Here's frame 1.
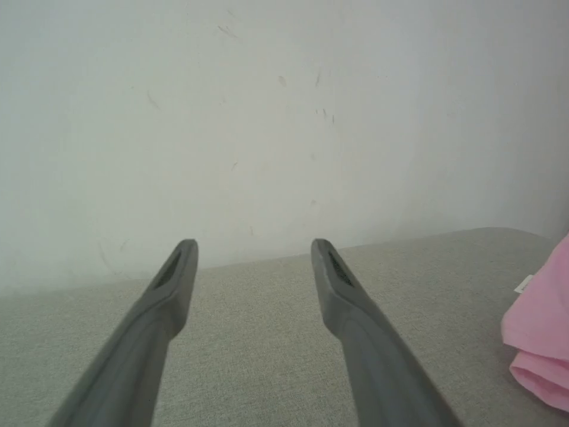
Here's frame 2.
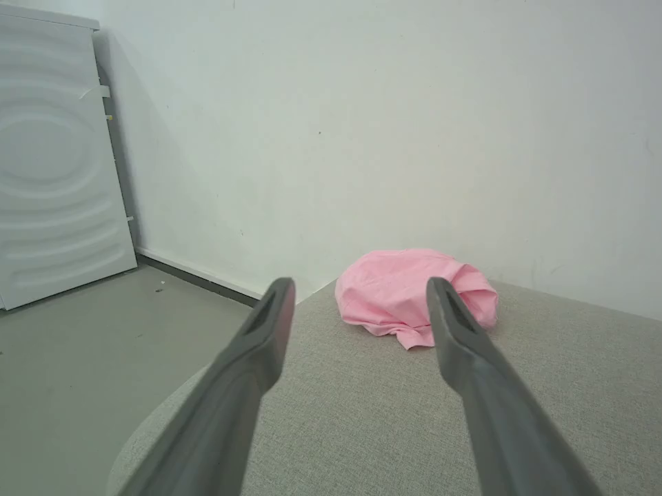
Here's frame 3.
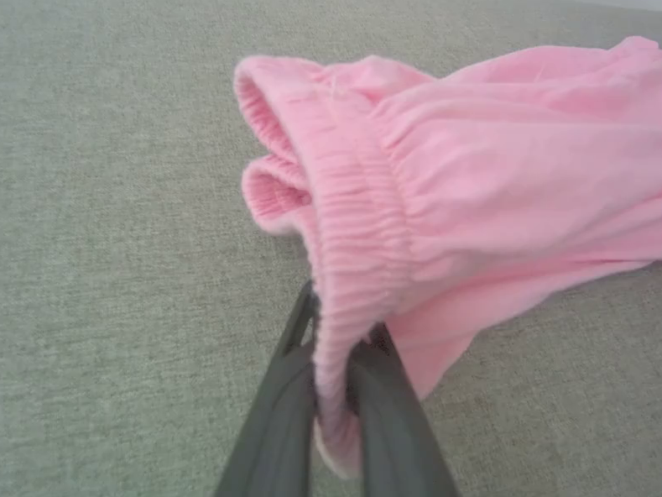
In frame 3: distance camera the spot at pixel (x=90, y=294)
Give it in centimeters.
13.9
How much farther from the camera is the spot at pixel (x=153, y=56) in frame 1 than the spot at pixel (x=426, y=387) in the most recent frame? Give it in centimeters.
26.1
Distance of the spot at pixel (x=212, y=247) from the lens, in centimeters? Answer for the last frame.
15.3
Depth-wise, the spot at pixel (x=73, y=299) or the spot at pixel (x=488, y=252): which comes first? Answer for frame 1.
spot at pixel (x=73, y=299)
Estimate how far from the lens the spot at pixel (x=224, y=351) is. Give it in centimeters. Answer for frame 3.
13.6
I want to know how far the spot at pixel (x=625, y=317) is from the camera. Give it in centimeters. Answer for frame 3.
16.4
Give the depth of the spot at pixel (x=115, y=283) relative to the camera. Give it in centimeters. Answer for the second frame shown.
146.9
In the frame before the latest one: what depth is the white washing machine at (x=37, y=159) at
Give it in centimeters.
113.8
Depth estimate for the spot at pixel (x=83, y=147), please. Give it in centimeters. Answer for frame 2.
121.7
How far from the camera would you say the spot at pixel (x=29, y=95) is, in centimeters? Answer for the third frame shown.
18.6
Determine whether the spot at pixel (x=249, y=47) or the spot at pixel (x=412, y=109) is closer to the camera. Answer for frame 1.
spot at pixel (x=249, y=47)
